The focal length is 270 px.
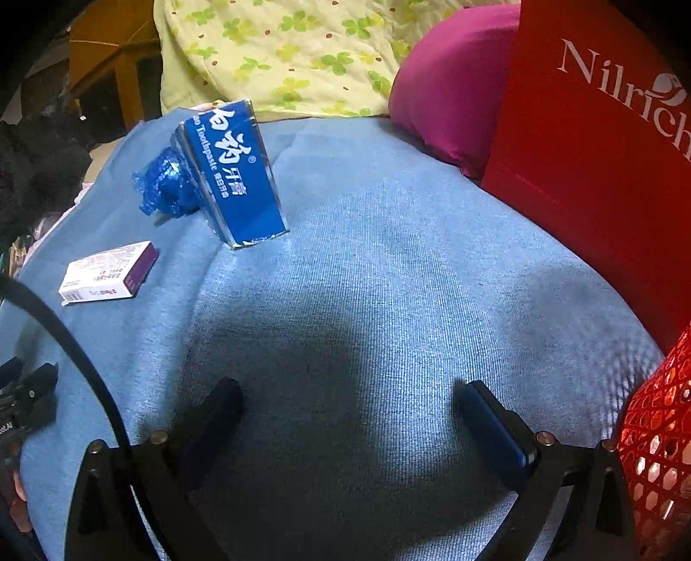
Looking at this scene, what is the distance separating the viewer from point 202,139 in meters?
0.102

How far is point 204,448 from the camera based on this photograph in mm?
67

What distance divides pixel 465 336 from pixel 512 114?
20.6cm

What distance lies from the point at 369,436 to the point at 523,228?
0.214m

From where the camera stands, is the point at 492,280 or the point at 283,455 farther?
the point at 492,280

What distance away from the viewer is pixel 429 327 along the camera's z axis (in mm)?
127

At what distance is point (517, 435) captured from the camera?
0.064 meters

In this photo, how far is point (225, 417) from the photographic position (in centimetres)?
8.3

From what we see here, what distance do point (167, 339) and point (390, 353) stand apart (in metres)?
0.115

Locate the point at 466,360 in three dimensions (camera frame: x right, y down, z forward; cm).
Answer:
(5.5, 2.6, 11.5)

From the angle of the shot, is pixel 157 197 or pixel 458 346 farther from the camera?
pixel 157 197

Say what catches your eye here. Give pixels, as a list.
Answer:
- magenta pillow (449,82)
- red bag (604,151)
- red mesh basket (660,432)

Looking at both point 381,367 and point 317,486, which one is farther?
point 381,367

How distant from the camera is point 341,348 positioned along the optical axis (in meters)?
0.118

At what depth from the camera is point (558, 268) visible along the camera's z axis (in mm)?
162

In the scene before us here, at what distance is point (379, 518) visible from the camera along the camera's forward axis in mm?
72

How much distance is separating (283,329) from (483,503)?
0.118 metres

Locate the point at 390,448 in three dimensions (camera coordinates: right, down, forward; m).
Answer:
(0.015, 0.055, 0.090)
